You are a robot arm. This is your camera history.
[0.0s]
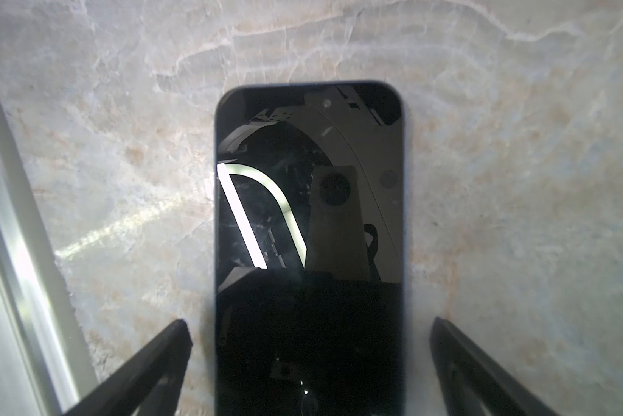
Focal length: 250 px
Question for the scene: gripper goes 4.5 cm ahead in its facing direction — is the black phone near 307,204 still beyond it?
Nope.
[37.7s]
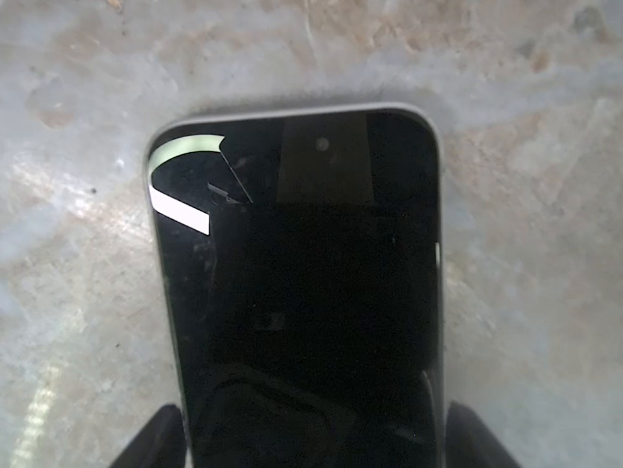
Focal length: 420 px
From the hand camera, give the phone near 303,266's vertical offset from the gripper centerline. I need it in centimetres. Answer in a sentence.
Seen from the wrist camera, the phone near 303,266 sits off the gripper axis vertically, at 2.5 cm up.
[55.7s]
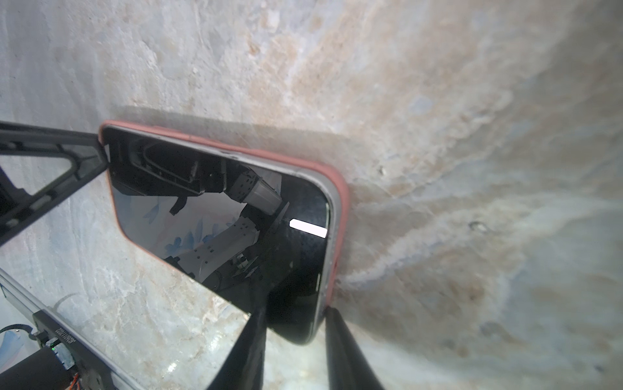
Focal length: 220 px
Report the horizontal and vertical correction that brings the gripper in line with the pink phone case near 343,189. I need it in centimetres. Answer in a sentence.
Lining up the fingers on the pink phone case near 343,189 means moving them 1.9 cm to the right and 5.2 cm up.
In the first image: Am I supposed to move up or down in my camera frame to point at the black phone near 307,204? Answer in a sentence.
To point right at the black phone near 307,204, the image-frame shift for the gripper is up.
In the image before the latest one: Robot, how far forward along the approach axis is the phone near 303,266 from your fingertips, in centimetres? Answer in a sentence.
Projected onto the approach axis, the distance from the fingertips to the phone near 303,266 comes to 2.3 cm.
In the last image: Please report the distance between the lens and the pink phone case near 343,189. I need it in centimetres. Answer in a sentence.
The distance between the lens and the pink phone case near 343,189 is 8.3 cm.
